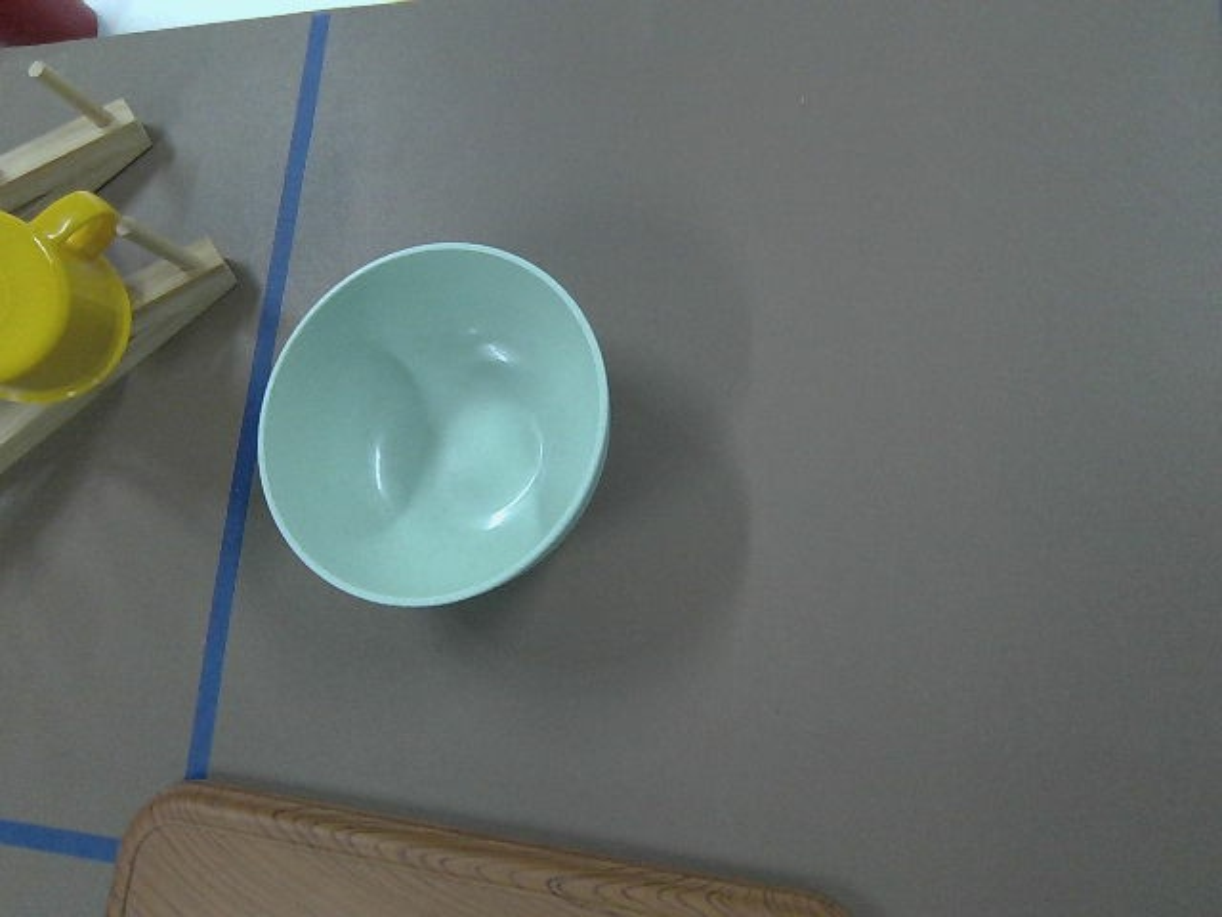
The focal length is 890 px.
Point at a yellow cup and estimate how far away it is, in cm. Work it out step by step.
Location: (65, 306)
Opposite edges: (65, 195), (65, 398)
Apparent size = 398 − 195 = 203 px
Physical size ≈ 7.6 cm
Distance = focal length × physical size ÷ apparent size = 890 × 7.6 ÷ 203 = 33.3 cm
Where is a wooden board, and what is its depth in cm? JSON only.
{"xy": [210, 849], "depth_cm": 34.2}
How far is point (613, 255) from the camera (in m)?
0.368
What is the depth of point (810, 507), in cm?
33.0
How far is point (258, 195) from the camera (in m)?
0.413
